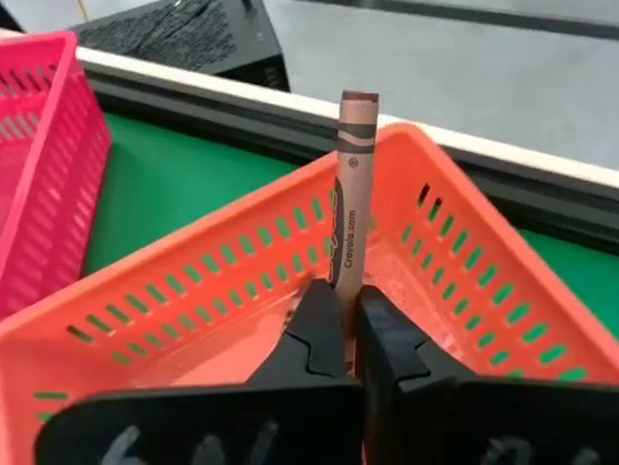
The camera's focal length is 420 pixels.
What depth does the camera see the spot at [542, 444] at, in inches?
1.4 inches
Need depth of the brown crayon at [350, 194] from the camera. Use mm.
95 millimetres
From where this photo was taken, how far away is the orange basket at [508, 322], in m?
0.127 metres
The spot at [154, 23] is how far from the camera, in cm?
70.9 centimetres
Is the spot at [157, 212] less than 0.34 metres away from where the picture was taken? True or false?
True
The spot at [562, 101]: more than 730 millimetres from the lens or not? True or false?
True
